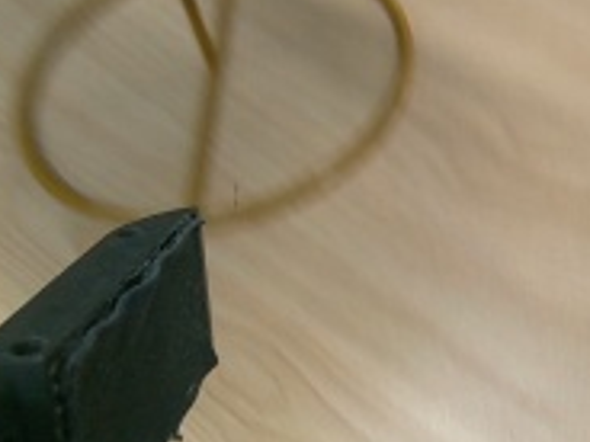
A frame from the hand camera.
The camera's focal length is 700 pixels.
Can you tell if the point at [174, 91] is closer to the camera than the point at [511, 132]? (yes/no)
no
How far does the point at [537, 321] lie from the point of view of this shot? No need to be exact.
approximately 20 cm
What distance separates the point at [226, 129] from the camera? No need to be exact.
approximately 27 cm
